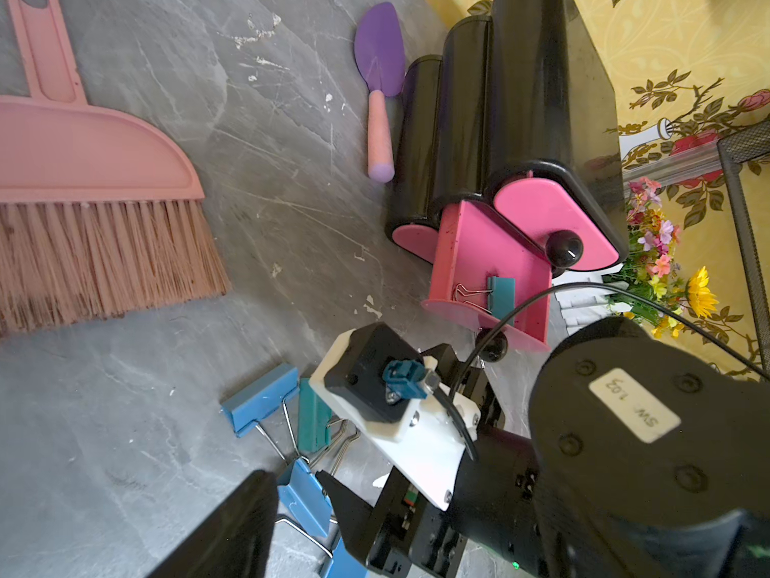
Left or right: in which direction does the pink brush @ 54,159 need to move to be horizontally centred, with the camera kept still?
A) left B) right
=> B
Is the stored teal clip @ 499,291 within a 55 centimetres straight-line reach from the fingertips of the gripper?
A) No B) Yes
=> B
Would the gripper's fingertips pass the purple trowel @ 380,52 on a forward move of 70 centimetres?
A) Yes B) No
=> A
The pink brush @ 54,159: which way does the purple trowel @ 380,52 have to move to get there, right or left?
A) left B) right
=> A
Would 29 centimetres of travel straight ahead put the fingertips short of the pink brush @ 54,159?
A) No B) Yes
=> A
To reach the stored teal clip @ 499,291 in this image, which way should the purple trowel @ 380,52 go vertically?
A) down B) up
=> A
